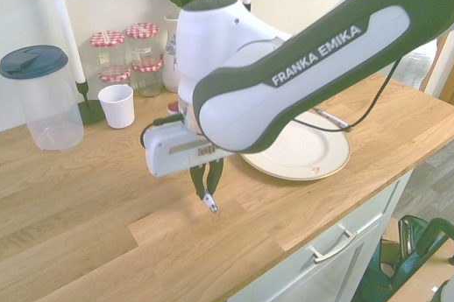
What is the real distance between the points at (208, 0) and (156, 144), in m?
0.206
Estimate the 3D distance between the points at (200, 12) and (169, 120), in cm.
16.0
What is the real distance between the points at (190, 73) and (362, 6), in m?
0.227
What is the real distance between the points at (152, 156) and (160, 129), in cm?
4.1
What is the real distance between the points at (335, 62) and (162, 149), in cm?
28.7
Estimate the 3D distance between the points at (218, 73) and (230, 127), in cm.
5.2
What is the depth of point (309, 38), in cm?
27.5
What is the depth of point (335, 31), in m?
0.265
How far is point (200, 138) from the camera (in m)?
0.516
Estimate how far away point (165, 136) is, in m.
0.483
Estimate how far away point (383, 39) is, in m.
0.256
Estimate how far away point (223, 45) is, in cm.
40.7
